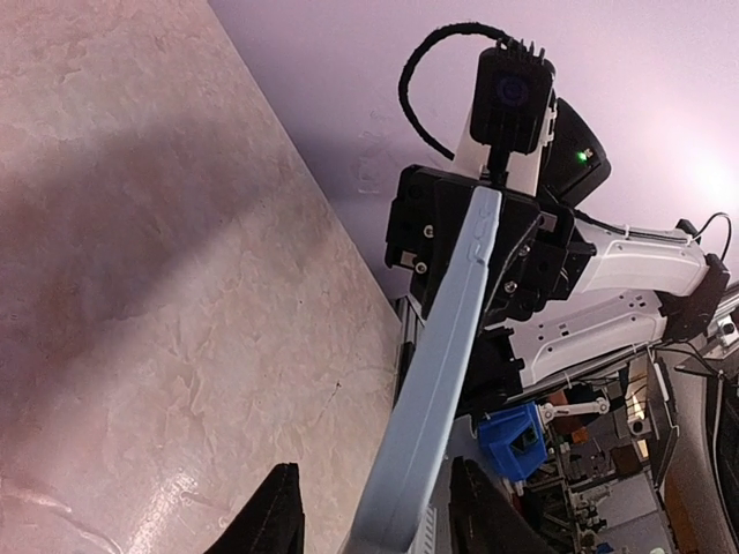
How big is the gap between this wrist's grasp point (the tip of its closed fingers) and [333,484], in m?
0.242

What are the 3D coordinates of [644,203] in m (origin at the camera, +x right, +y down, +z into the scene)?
(0.455, -0.123, 0.566)

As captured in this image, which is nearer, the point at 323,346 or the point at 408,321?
the point at 323,346

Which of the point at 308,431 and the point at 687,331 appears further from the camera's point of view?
the point at 687,331

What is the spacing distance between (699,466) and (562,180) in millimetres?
5149

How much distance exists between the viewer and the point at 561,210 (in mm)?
208

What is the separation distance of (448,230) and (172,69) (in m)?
0.309

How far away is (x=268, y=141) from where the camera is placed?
17.90 inches

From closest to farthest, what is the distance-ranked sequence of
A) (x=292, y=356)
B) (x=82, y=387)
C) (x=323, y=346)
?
(x=82, y=387) < (x=292, y=356) < (x=323, y=346)

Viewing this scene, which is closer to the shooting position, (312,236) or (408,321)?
(312,236)

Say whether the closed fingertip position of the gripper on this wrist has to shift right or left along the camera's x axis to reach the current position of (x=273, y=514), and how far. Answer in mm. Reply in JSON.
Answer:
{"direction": "left", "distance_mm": 21}

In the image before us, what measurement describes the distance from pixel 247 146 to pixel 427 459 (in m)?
0.403

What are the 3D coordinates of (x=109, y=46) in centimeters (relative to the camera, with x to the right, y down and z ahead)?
(-21.1, -18.6, 24.5)

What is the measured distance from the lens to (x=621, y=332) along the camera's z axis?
429mm

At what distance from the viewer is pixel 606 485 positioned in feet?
9.190

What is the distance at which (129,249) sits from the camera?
8.55 inches

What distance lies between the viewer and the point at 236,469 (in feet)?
0.733

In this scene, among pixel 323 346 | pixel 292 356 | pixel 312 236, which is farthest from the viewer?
pixel 312 236

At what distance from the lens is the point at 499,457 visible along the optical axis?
0.732 meters

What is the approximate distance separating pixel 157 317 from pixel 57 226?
8.1 centimetres

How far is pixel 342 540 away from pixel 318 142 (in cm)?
52.1

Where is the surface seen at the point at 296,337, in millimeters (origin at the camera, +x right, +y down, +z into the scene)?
(-65, 52, 351)

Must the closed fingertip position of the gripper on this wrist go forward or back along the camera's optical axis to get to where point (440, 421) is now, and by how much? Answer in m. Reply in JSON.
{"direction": "back", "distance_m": 0.019}

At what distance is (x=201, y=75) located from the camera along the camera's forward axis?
1.197ft

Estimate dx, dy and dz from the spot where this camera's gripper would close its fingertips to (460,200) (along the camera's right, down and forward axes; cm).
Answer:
(4.3, -8.9, 10.2)

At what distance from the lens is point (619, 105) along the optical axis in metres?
0.499

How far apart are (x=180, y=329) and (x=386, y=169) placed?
1.442 feet
